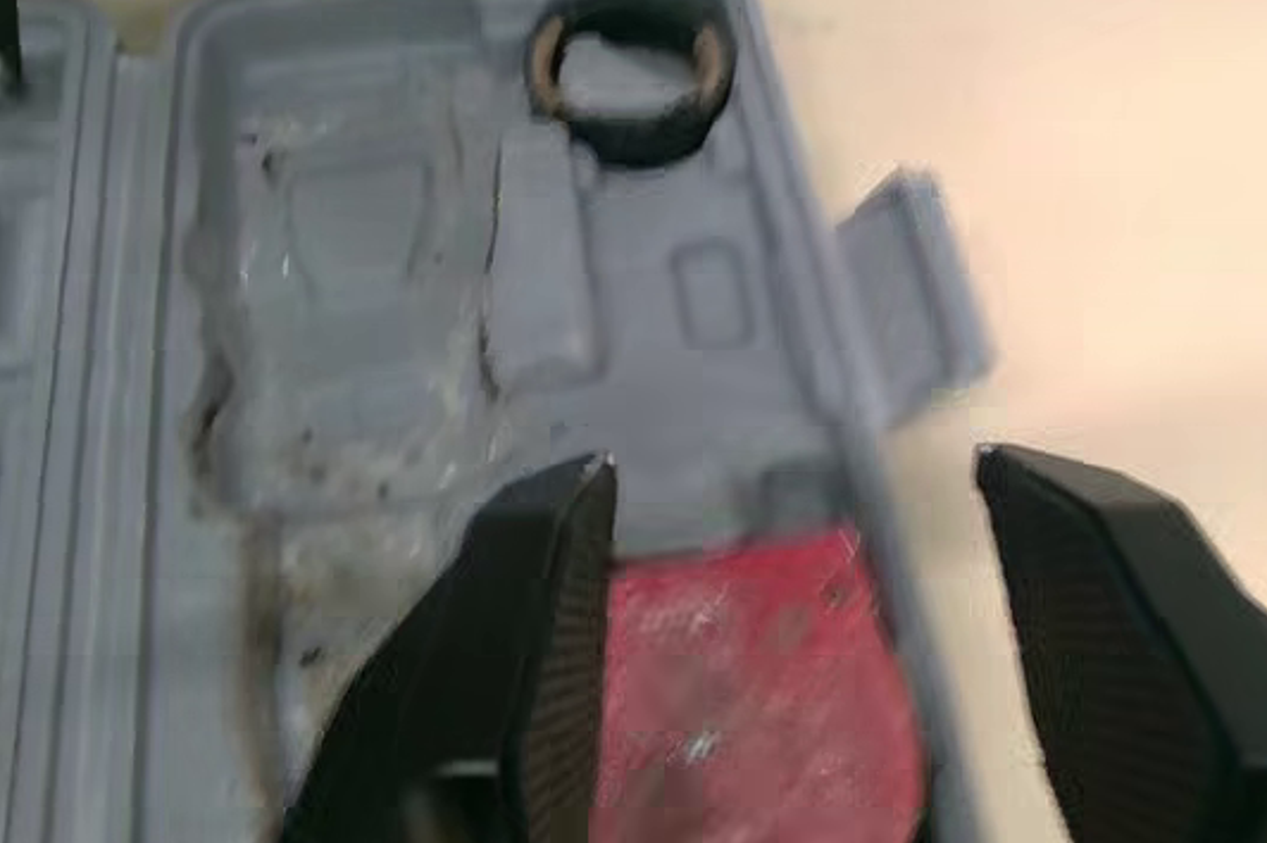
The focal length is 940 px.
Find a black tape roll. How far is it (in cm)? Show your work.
Pixel: (663, 13)
Opposite edges: (527, 71), (734, 71)
Size in pixels = 734 - 527 = 207 px
Physical size: about 4.3 cm
Depth = focal length * physical size / size in pixels = 940 * 4.3 / 207 = 19.5 cm
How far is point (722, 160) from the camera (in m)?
0.195
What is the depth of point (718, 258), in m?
0.186
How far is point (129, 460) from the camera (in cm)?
15.3
